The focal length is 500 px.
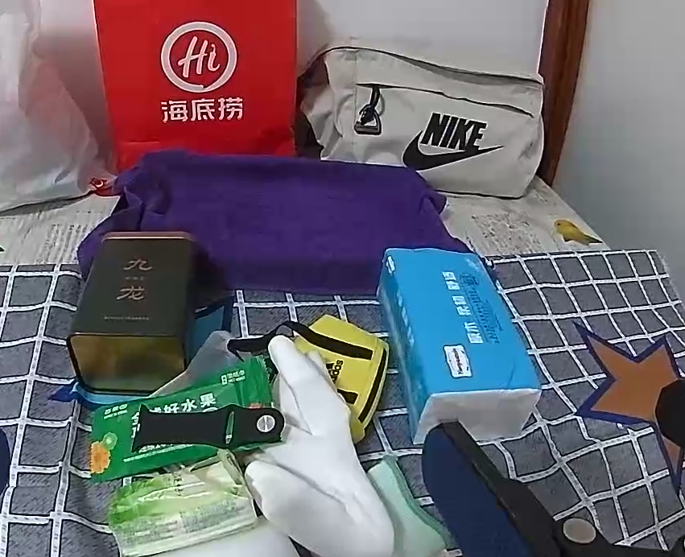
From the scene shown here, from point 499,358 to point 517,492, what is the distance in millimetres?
256

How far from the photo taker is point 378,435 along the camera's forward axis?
13.06 inches

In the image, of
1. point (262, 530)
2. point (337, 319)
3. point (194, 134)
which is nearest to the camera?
point (262, 530)

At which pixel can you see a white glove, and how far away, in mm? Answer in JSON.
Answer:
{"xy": [321, 472], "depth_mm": 265}

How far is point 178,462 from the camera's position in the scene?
266mm

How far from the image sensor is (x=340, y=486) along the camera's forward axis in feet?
0.855

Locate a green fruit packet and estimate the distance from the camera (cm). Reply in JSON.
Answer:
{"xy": [118, 441], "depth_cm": 27.7}

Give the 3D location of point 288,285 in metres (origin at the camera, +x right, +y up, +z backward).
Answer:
(-0.047, -0.006, -0.433)

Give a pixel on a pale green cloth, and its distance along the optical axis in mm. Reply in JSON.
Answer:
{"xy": [411, 522], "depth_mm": 272}

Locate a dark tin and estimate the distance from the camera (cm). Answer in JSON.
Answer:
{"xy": [138, 313], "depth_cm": 30.5}

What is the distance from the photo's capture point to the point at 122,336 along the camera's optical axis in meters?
0.290

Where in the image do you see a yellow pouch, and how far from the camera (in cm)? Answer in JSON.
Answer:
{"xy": [355, 369], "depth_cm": 35.1}

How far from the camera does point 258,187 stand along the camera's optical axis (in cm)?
57.4

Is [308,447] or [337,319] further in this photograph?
[337,319]

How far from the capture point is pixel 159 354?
30.6 centimetres

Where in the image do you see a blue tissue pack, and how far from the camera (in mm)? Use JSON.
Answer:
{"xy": [455, 346], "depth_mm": 331}

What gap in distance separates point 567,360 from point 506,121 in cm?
35.0

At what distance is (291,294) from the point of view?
0.437 meters

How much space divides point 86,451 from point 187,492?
0.104 meters

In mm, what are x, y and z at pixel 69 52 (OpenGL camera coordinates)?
(-349, 312, -541)

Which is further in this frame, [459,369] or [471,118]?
[471,118]

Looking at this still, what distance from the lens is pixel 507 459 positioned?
1.061ft

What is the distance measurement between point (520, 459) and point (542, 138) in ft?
1.785
